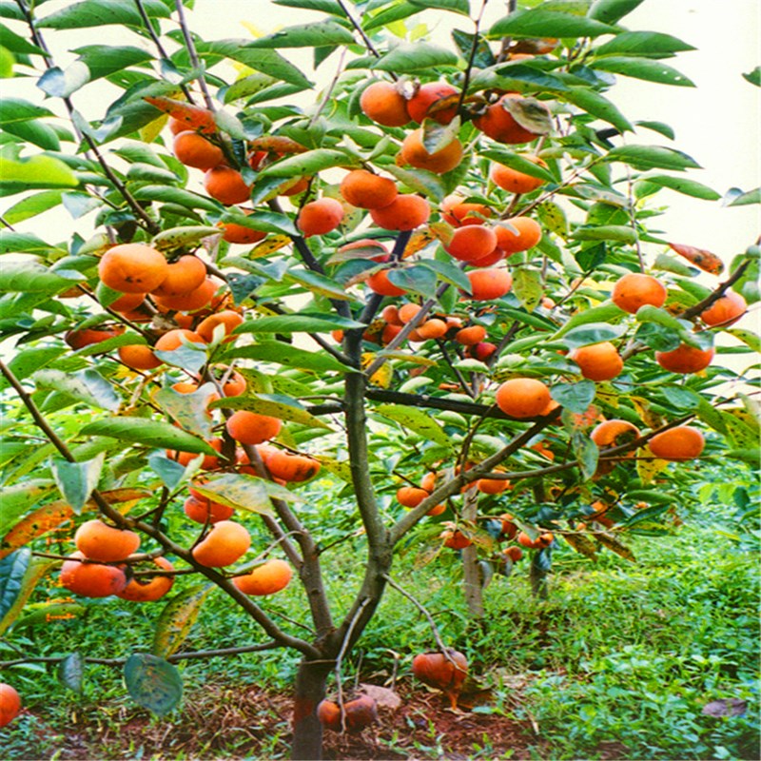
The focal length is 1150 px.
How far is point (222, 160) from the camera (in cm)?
151.4
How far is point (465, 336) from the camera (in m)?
2.23
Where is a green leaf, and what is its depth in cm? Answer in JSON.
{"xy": [148, 434], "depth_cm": 126.6}
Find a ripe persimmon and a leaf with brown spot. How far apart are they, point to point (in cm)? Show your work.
Ripe persimmon: pixel (502, 123), depth ≈ 139.0 cm
Leaf with brown spot: pixel (699, 258), depth ≈ 156.4 cm
Offset across the image ≈ 32.0 cm
Depth offset = 156.4 − 139.0 = 17.4 cm
Straight-line distance = √(offset across the image² + depth offset²) = √(32.0² + 17.4²) = 36.4 cm
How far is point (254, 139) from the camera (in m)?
1.46
